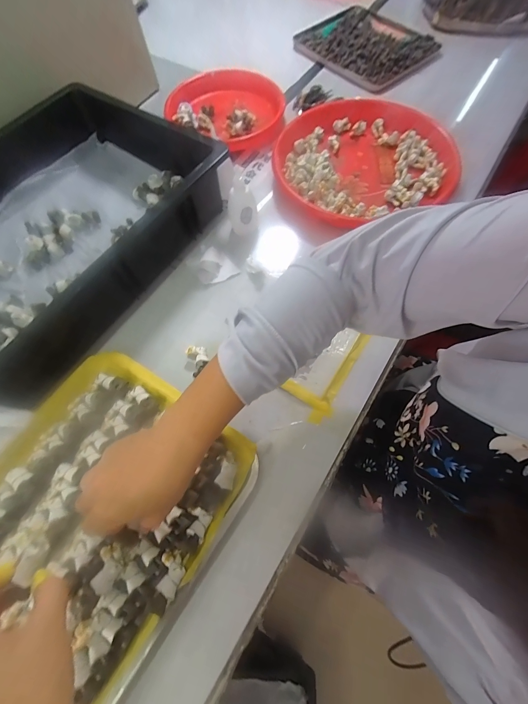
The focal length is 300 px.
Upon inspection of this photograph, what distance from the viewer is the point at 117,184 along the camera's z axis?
0.54 m

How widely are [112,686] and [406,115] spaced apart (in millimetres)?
868

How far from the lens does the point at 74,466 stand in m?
0.33

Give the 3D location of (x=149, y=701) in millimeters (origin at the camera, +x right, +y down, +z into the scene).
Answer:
(-117, 362, 289)

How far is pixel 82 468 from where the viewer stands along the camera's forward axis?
32.8 centimetres

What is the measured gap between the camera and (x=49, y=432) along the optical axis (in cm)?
35.1

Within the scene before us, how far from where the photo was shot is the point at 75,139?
56.4cm

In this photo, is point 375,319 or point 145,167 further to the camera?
point 145,167

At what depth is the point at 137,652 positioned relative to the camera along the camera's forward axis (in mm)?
258

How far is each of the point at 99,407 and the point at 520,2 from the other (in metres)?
1.14

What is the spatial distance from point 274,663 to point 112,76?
1.46m

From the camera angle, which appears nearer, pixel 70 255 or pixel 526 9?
pixel 70 255

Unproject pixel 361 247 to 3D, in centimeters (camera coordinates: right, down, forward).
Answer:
(7.7, -7.8, 23.4)

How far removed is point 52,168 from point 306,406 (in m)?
0.59

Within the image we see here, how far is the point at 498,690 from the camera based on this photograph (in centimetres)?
13.0

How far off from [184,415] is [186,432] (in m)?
0.01

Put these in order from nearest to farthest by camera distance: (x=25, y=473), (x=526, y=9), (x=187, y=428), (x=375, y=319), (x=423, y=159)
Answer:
(x=187, y=428) < (x=375, y=319) < (x=25, y=473) < (x=423, y=159) < (x=526, y=9)

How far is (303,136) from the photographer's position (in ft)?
1.93

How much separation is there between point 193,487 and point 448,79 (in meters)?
1.07

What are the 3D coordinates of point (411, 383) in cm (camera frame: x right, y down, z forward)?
(23.8, 5.5, 46.5)

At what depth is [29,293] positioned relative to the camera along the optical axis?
0.46 metres

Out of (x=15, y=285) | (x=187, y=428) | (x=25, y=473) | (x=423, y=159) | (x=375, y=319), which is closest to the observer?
(x=187, y=428)
